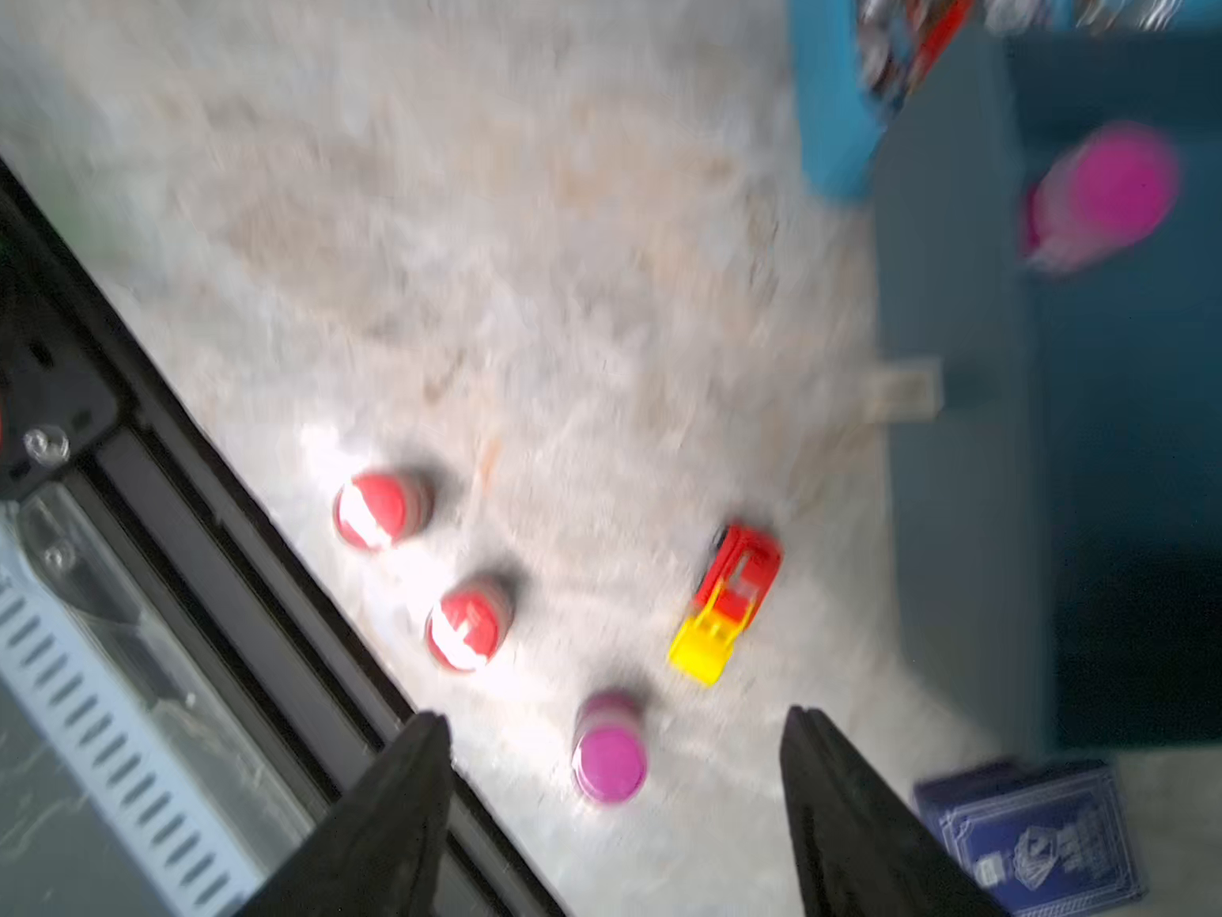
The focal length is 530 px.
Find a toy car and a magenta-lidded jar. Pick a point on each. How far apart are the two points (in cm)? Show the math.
Toy car: at (747, 562), depth ≈ 24.2 cm
Magenta-lidded jar: at (609, 760), depth ≈ 22.8 cm
Offset across the image ≈ 9.9 cm
Depth offset = 24.2 − 22.8 = 1.4 cm
Straight-line distance = √(offset across the image² + depth offset²) = √(9.9² + 1.4²) = 10.0 cm
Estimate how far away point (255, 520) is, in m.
0.26
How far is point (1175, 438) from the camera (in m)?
0.22
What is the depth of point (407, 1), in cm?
27.4
